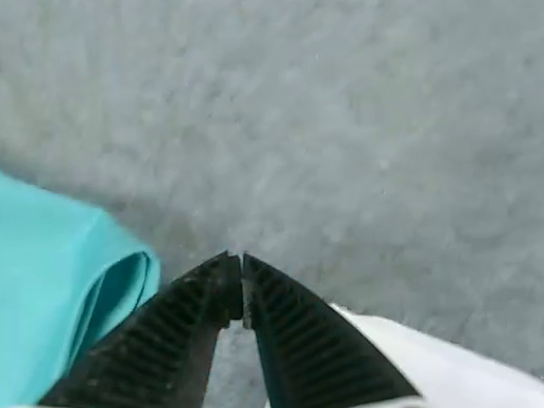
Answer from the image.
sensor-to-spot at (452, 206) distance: 0.219 m.
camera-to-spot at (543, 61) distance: 0.239 m.
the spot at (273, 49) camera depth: 0.205 m.
